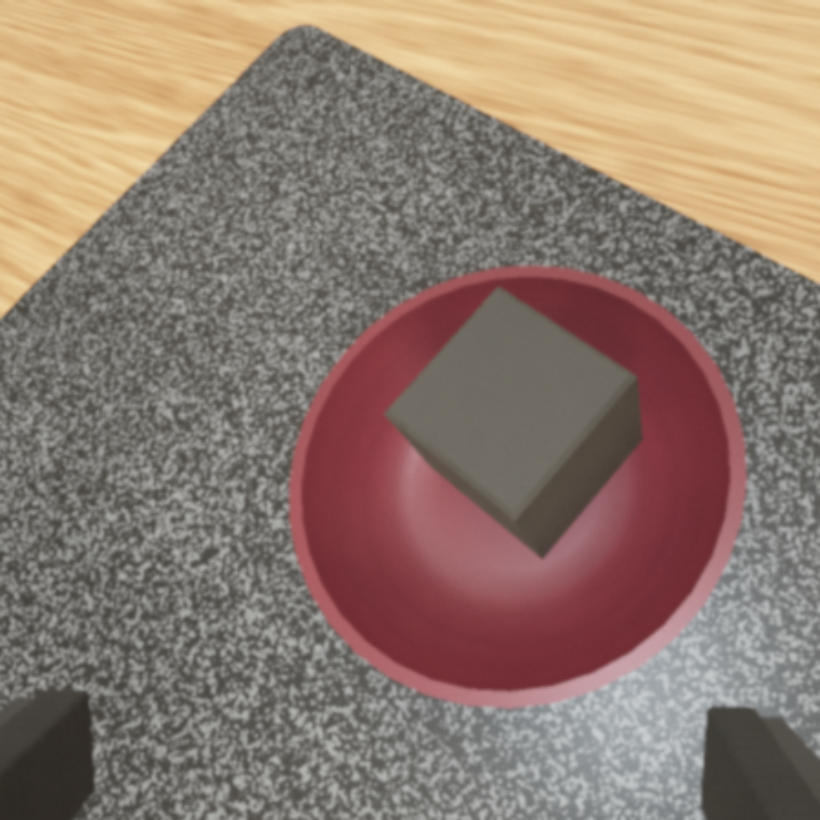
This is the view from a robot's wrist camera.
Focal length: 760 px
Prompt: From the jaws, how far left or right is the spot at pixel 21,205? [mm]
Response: left by 152 millimeters

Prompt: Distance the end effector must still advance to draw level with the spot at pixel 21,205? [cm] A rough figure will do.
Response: 18 centimeters

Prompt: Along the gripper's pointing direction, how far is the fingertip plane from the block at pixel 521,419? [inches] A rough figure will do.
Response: 2 inches

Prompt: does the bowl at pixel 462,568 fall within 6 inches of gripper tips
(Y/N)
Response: Y

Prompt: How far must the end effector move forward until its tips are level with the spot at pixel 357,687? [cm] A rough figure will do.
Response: 8 centimeters

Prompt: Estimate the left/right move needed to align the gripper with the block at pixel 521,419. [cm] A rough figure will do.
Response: right by 2 centimeters

